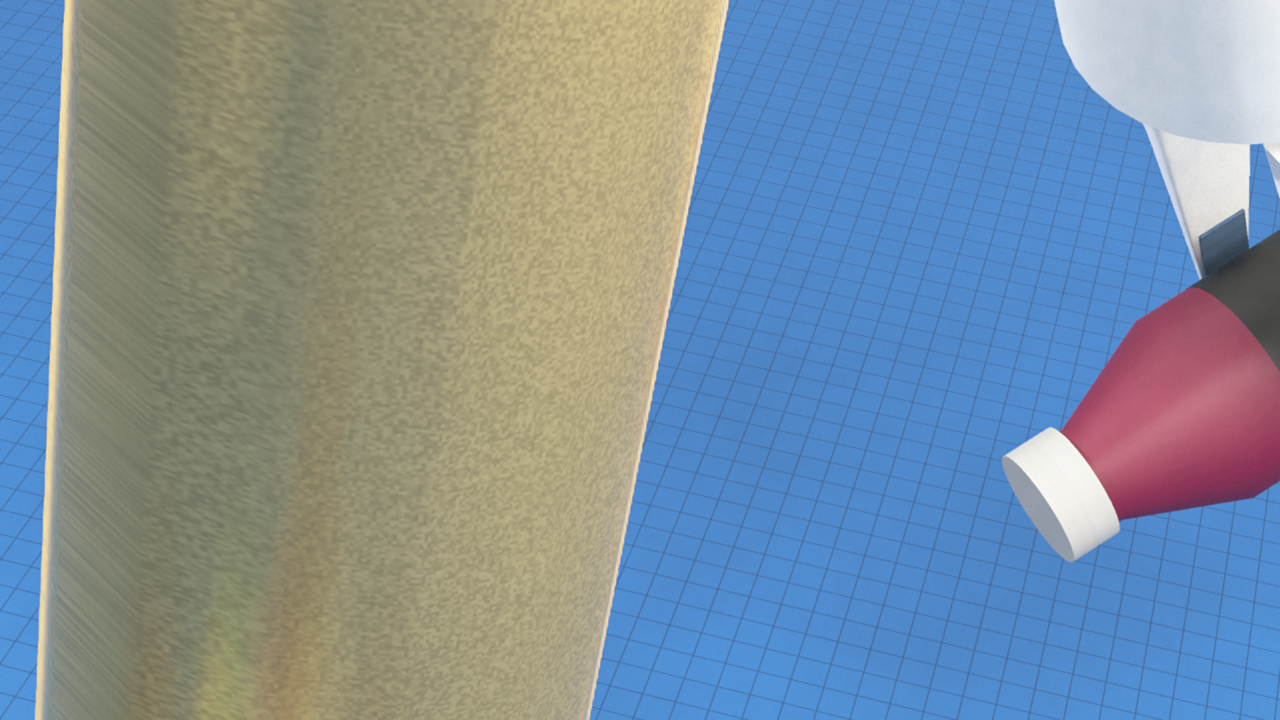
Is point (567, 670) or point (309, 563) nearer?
point (309, 563)

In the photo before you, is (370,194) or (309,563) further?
(309,563)

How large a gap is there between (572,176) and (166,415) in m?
0.05

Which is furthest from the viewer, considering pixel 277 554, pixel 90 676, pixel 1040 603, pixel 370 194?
pixel 1040 603

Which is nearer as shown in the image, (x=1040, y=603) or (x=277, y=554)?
(x=277, y=554)

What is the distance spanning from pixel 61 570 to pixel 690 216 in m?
0.81

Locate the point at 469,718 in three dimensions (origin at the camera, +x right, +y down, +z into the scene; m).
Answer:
(-0.020, 0.043, 0.296)

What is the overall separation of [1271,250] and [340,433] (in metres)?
0.38

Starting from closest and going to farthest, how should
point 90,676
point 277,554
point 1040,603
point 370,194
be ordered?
point 370,194 < point 277,554 < point 90,676 < point 1040,603

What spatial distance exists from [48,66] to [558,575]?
3.014 ft

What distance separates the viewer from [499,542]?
0.28 meters

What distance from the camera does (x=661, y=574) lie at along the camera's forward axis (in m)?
0.92

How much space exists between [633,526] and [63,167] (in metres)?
0.66

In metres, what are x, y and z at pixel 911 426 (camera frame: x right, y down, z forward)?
(0.108, 0.026, 0.991)

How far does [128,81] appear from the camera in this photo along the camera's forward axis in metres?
0.26

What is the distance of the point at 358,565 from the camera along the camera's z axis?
0.28 metres

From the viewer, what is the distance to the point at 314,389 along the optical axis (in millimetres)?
264

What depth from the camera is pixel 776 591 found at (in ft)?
2.99

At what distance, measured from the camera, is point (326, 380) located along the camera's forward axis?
26.4 centimetres

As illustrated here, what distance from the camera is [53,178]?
3.567 feet

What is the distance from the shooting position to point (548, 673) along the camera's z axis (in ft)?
0.99

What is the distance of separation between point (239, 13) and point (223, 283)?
0.03m

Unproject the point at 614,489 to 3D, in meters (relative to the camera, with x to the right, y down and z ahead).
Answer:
(-0.003, 0.015, 0.295)
